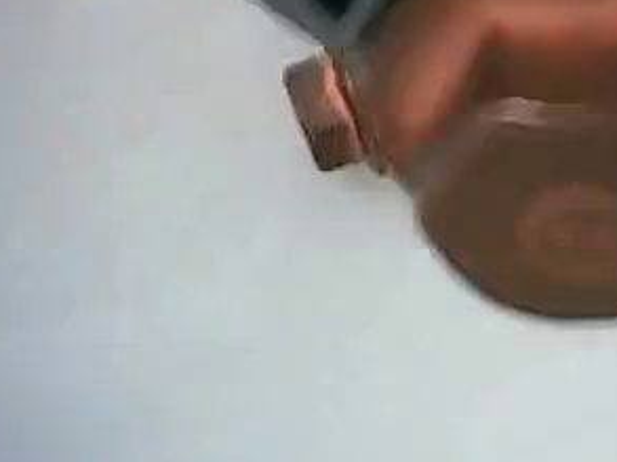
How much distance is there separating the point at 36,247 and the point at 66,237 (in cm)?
1.0

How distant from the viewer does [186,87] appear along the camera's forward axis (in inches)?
12.54

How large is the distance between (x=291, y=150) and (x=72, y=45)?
0.267ft

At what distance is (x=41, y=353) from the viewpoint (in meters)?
0.307

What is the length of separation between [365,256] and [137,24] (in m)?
0.108

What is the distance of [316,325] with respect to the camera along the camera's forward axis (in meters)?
0.300

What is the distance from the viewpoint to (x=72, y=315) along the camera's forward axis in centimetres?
30.9

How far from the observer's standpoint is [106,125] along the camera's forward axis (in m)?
0.319

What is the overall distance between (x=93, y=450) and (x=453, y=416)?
0.373 ft

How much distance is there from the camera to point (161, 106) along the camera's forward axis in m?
0.318

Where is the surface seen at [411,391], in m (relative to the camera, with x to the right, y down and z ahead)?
(0.032, 0.050, 0.291)

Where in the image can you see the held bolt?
(580, 125)

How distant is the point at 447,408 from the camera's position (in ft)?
0.947

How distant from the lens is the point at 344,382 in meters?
0.294

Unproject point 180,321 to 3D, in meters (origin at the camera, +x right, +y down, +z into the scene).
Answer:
(-0.041, 0.029, 0.305)
